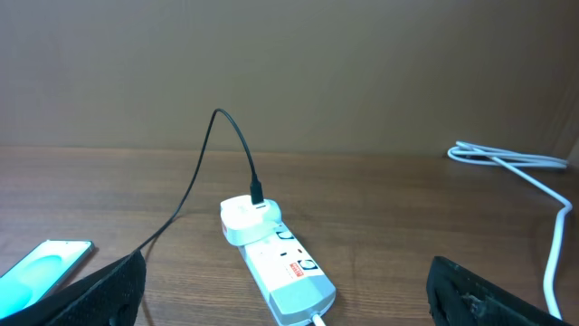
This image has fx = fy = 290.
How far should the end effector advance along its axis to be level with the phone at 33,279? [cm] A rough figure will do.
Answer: 16 cm
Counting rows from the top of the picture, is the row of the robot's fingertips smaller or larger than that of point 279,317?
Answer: smaller
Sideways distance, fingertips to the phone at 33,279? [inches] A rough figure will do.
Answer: 11 in left
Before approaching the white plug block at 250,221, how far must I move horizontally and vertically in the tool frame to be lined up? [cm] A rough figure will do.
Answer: 4 cm left; 13 cm down
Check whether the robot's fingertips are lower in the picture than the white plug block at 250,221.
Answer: yes
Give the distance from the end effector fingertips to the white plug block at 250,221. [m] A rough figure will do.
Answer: 0.25 m
